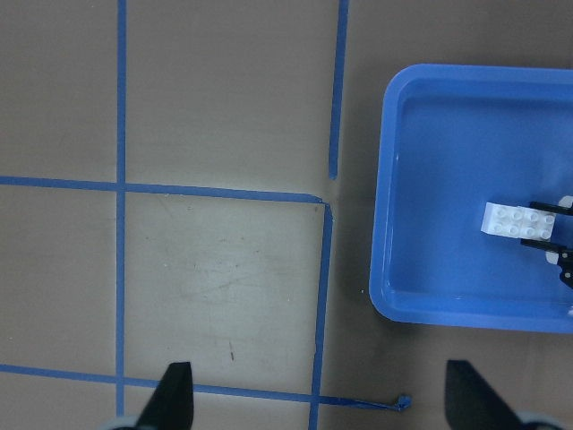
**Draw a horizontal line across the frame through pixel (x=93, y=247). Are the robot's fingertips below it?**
yes

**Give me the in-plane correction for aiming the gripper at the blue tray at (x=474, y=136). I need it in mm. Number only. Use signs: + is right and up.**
(184, 110)

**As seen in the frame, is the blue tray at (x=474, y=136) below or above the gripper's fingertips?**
above

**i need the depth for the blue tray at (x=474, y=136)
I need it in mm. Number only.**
443

